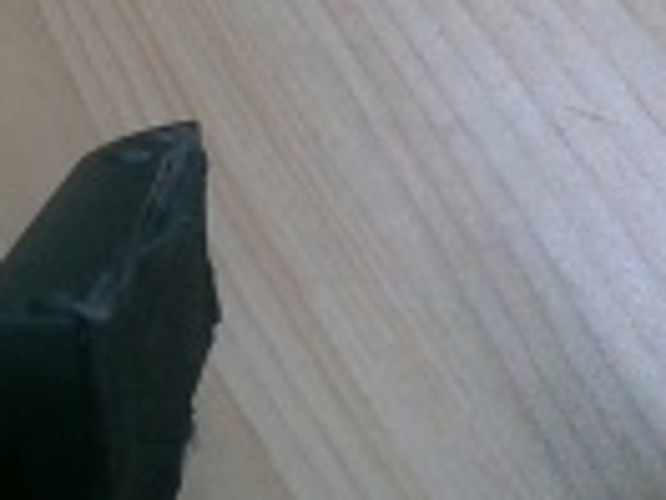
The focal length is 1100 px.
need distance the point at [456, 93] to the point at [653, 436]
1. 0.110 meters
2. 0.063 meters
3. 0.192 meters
2
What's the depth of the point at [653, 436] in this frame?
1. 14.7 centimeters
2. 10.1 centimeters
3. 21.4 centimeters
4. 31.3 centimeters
1
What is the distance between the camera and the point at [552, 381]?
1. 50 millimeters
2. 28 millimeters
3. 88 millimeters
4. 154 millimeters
4
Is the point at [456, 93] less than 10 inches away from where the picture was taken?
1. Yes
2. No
1
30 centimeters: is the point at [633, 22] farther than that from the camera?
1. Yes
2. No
2
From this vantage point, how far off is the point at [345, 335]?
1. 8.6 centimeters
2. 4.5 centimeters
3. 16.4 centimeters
3
